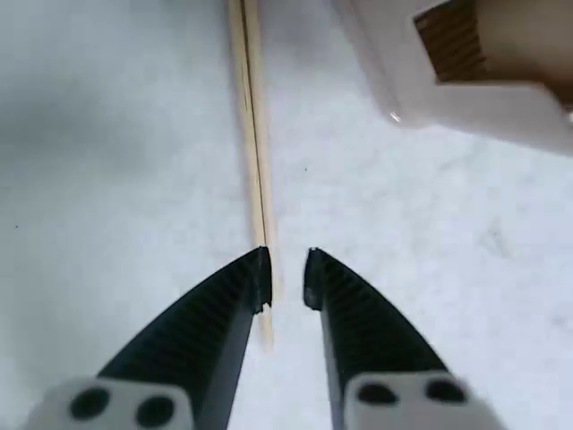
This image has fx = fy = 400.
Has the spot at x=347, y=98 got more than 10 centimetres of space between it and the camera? yes
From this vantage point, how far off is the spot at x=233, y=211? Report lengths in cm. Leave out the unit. 22.0
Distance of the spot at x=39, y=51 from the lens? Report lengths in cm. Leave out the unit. 19.1
